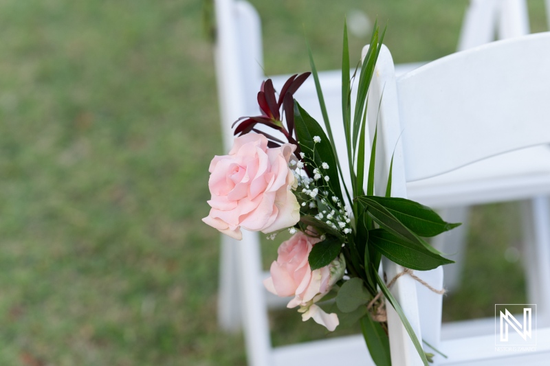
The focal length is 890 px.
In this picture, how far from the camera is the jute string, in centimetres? Approximately 74.3 cm.
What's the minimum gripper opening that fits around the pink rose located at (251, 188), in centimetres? Probably around 7.9 cm.
